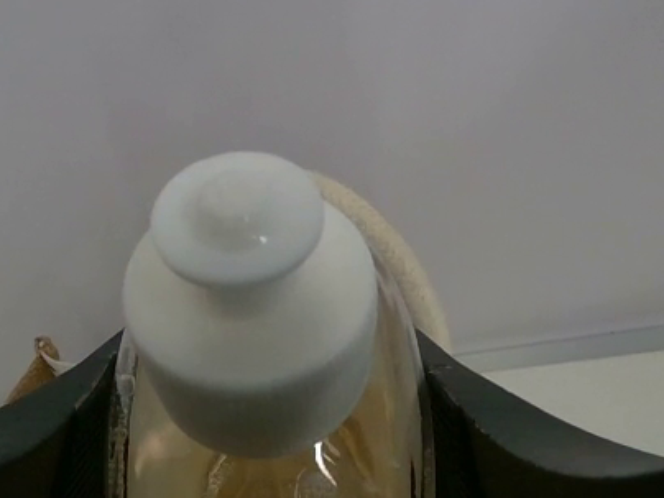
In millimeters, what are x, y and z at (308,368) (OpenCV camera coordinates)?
(-3, 16, 84)

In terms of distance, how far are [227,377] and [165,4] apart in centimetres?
15.7

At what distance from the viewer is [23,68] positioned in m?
0.210

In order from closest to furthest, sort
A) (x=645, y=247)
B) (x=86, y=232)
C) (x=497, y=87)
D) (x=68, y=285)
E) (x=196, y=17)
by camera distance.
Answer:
1. (x=196, y=17)
2. (x=497, y=87)
3. (x=86, y=232)
4. (x=68, y=285)
5. (x=645, y=247)

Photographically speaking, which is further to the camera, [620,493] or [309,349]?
[309,349]

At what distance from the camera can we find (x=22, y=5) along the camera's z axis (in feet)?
0.631

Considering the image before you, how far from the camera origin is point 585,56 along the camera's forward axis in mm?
249

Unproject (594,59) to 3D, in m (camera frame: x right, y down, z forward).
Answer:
(0.099, -0.072, 0.251)

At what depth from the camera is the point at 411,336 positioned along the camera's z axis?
0.129 metres

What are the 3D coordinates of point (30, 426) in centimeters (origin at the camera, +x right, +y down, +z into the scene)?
(-4.0, 2.3, 8.1)

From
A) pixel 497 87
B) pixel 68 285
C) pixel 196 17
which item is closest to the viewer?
pixel 196 17

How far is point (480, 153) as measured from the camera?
28.2 centimetres

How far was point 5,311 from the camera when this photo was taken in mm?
318

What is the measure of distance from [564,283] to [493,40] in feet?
0.616

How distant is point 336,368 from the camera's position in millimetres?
87

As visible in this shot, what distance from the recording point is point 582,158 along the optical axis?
0.972ft

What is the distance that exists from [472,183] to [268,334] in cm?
22.9

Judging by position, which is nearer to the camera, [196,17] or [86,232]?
[196,17]

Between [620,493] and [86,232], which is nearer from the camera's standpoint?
[620,493]

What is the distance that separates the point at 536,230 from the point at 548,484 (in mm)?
287

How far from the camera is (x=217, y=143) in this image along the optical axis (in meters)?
0.252
